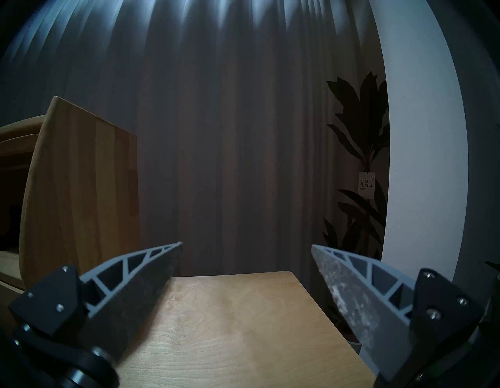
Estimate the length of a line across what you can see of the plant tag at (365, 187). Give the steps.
Physical size: about 12.2 cm
Endpoints: (365, 198), (367, 172)
Apparent size = sqrt((367 - 365)^2 + (198 - 172)^2) = 26 px
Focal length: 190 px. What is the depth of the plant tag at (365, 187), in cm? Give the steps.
Distance = focal length * physical size / apparent size = 190 * 12.2 / 26 = 89.2 cm
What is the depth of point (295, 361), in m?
0.26
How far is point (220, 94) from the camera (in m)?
1.00
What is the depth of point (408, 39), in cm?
32.4
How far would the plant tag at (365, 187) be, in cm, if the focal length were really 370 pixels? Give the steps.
Distance = focal length * physical size / apparent size = 370 * 12.2 / 26 = 173.6 cm
